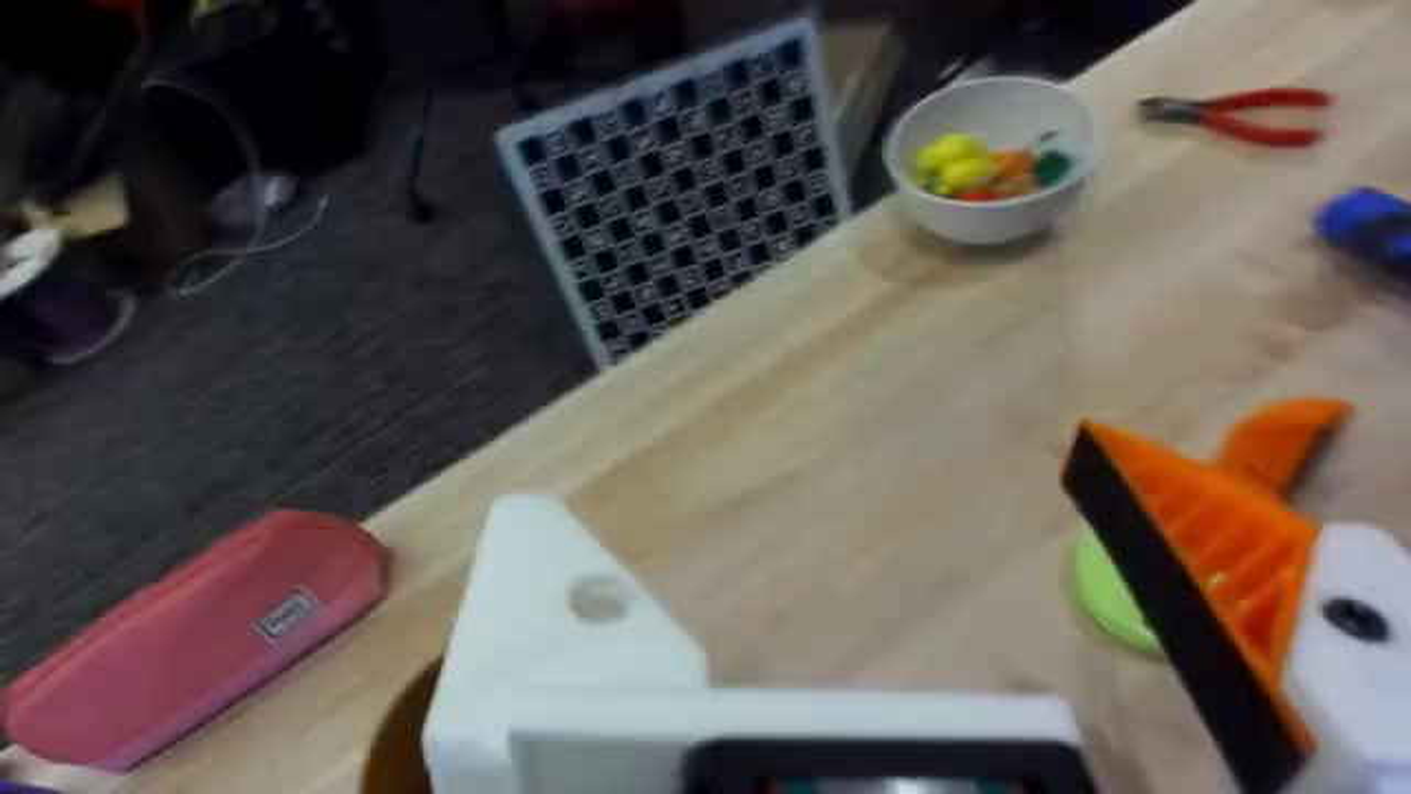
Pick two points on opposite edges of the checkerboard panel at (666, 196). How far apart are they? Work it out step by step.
Physical size ≈ 65.0 cm
Edge pixels: (543, 252), (833, 123)
Apparent size = √((833 − 543)² + (252 − 123)²) = 317 px
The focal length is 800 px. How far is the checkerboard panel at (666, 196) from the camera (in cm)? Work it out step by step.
Depth = focal length × physical size ÷ apparent size = 800 × 65.0 ÷ 317 = 164.0 cm
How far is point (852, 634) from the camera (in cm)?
47.7
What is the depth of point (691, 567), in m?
0.532
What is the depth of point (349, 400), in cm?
222.8
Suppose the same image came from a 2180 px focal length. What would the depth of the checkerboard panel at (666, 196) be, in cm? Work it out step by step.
Depth = focal length × physical size ÷ apparent size = 2180 × 65.0 ÷ 317 = 447.0 cm
